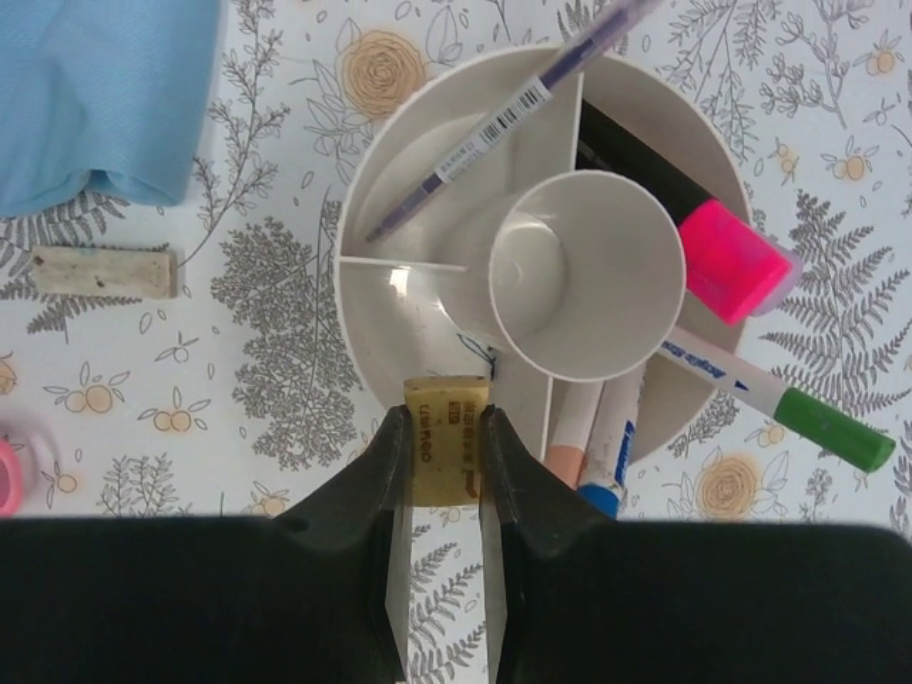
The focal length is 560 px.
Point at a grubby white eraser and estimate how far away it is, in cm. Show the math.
Position in the image: (83, 271)
Opposite edges: (102, 295), (104, 249)
Apparent size = √((104 - 102)² + (295 - 249)²) = 46 px
Physical size ≈ 1.9 cm
Depth = focal length · physical size / apparent size = 560 · 1.9 / 46 = 23.1 cm
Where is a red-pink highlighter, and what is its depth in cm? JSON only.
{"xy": [743, 274], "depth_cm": 16.9}
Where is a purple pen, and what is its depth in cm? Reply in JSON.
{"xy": [603, 32], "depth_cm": 16.7}
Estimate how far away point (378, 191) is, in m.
0.229
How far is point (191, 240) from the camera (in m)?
0.253
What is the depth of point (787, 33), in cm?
29.0
